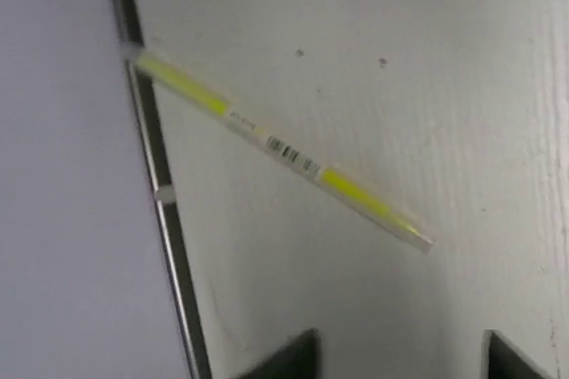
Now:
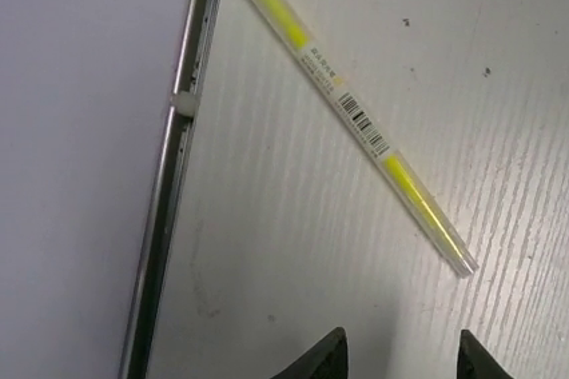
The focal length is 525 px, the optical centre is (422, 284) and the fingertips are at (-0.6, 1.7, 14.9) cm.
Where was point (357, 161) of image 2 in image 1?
[305, 186]
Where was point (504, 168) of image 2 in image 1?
[432, 138]
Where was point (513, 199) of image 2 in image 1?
[450, 162]
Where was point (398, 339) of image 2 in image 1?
[392, 323]
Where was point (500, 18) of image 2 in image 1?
[377, 9]
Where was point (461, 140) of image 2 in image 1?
[385, 130]
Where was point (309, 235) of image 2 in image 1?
[297, 260]
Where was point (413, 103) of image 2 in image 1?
[332, 117]
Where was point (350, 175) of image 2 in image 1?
[306, 200]
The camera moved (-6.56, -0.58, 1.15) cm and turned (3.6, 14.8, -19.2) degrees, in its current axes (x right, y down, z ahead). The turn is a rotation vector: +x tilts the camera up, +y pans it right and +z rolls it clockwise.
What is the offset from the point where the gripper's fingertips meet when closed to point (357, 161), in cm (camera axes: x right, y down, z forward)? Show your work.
In image 1: (305, 186)
Lens distortion: small
With the camera's turn undone = (305, 186) rotated by (-3.6, -14.8, 19.2) degrees = (194, 153)
Parallax in x = 194 - 357 = -163 px
Pixels from centre = 194 - 422 = -228 px
Depth = (focal length · move right - pixels from centre · move ahead) / parallax = (525 · (-6.56) - (-228) · 1.15) / (-163) = (-3444 - (-262.2)) / (-163) = -3181.8 / (-163) = 19.5 cm
Right of the camera = (x - centre x) · depth / focal length = (357 - 422) · 19.5 / 525 = -2.4 cm
Down from the camera = (y - centre y) · depth / focal length = (161 - 284) · 19.5 / 525 = -4.6 cm
Offset = (right, down, depth) - fingertips = (-2.4, -4.6, 19.5) - (-0.6, 1.7, 14.9) = (-1.8, -6.3, 4.6) cm
Is that point where the fingertips would close? no
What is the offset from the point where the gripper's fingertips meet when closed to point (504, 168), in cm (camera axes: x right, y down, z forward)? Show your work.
In image 1: (432, 138)
Lens distortion: small
With the camera's turn undone = (432, 138) rotated by (-3.6, -14.8, 19.2) degrees = (340, 159)
Parallax in x = 340 - 504 = -164 px
Pixels from centre = 340 - 422 = -82 px
Depth = (focal length · move right - pixels from centre · move ahead) / parallax = (525 · (-6.56) - (-82) · 1.15) / (-164) = (-3444 - (-94.3)) / (-164) = -3349.7 / (-164) = 20.4 cm
Right of the camera = (x - centre x) · depth / focal length = (504 - 422) · 20.4 / 525 = 3.2 cm
Down from the camera = (y - centre y) · depth / focal length = (168 - 284) · 20.4 / 525 = -4.5 cm
Offset = (right, down, depth) - fingertips = (3.2, -4.5, 20.4) - (-0.6, 1.7, 14.9) = (3.8, -6.2, 5.5) cm
Is that point where the fingertips would close? no
